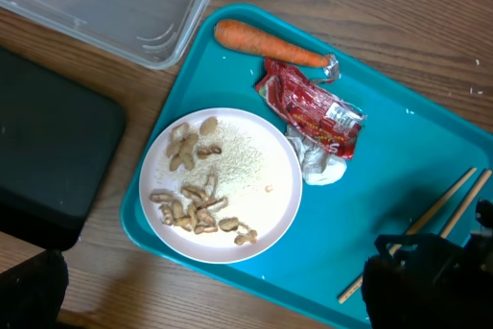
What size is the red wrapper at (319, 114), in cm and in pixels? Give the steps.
Real size ≈ 12.3 cm
Edges: (265, 76), (356, 141)
Size in the image = √((356 - 265)² + (141 - 76)²) = 112 px
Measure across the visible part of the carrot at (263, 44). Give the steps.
Real size ≈ 12.8 cm
Edges: (214, 28), (326, 65)
Size in the image = √((326 - 214)² + (65 - 28)²) = 118 px
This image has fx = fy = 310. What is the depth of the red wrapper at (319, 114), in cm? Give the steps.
Distance from the camera = focal length · real size / size in the image = 310 · 12.3 / 112 = 34.0 cm
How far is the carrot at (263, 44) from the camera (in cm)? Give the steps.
Distance from the camera = focal length · real size / size in the image = 310 · 12.8 / 118 = 33.6 cm
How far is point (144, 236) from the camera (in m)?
0.38
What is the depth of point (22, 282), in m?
0.07
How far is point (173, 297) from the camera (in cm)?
40.9
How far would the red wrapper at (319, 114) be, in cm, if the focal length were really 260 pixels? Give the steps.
Distance from the camera = focal length · real size / size in the image = 260 · 12.3 / 112 = 28.6 cm
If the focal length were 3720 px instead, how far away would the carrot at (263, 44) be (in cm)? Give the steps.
Distance from the camera = focal length · real size / size in the image = 3720 · 12.8 / 118 = 403.5 cm
